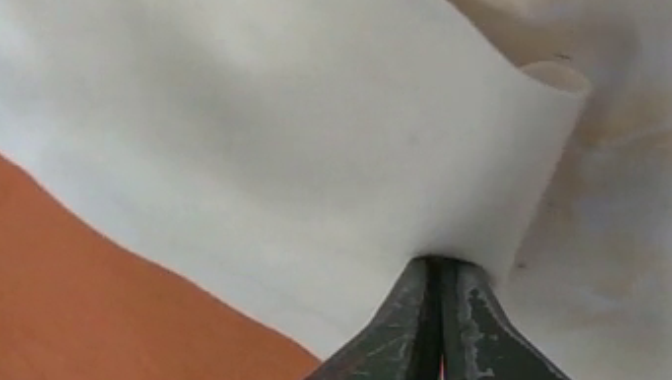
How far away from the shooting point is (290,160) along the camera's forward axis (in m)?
0.152

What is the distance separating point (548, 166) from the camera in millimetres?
135

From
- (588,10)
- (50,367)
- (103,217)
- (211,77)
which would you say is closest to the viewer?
(588,10)

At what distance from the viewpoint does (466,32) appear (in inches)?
5.25

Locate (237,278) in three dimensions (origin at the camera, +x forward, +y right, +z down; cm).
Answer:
(16.7, -1.8, 1.7)

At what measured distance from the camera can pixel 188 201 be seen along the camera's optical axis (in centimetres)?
16.4

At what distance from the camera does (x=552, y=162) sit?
13.5cm

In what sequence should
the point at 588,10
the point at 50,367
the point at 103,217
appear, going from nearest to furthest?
the point at 588,10
the point at 103,217
the point at 50,367

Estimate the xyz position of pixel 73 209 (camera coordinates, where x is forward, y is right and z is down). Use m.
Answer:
(0.176, -0.050, 0.004)

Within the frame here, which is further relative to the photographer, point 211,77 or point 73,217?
point 73,217

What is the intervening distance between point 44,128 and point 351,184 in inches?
2.45

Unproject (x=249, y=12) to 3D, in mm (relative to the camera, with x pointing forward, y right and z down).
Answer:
(147, -14, -30)

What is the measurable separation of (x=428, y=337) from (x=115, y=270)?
3.62 inches

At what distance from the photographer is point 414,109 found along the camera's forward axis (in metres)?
0.140

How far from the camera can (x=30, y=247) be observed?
18.6 cm

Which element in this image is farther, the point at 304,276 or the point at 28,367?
the point at 28,367

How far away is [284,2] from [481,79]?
0.036 metres

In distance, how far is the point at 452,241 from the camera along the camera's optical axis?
5.72 inches

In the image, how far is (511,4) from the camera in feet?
0.428

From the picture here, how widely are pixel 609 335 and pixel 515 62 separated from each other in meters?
0.050

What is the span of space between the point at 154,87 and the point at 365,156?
0.041m

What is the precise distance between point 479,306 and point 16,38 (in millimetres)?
102

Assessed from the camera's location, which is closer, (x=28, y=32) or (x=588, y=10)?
(x=588, y=10)
